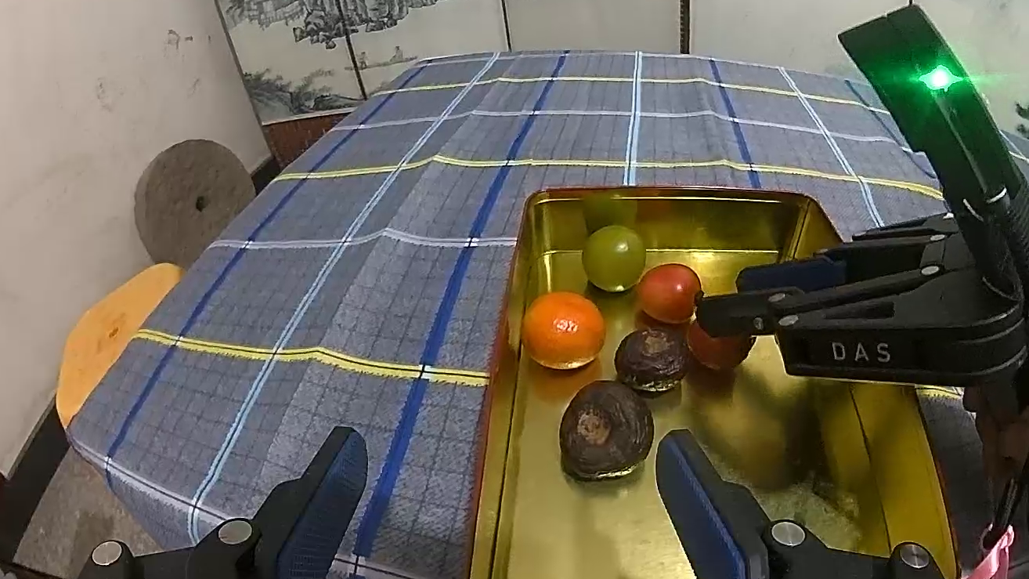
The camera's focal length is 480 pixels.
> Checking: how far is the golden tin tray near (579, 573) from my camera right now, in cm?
It's about 16.8 cm away.
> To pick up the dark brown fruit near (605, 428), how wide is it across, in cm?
About 3.8 cm.
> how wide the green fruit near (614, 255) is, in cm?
3.4 cm
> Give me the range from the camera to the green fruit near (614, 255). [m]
Around 0.254 m.
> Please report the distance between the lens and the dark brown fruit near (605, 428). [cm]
The dark brown fruit near (605, 428) sits about 18.7 cm away.
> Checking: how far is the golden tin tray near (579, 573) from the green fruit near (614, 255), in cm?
roughly 16.1 cm
